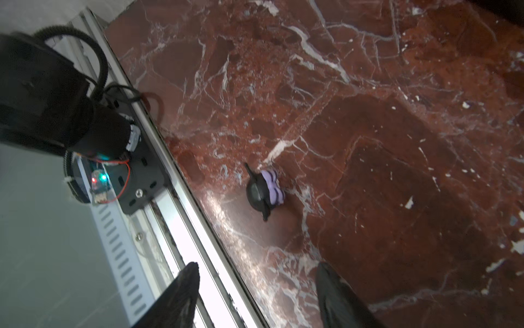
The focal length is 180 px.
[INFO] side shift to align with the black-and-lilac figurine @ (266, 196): Right 1.2cm.
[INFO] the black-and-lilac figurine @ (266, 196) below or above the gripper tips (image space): Above.
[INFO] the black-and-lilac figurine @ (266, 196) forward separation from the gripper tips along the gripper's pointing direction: 7.4cm.
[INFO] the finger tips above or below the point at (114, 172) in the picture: Below.
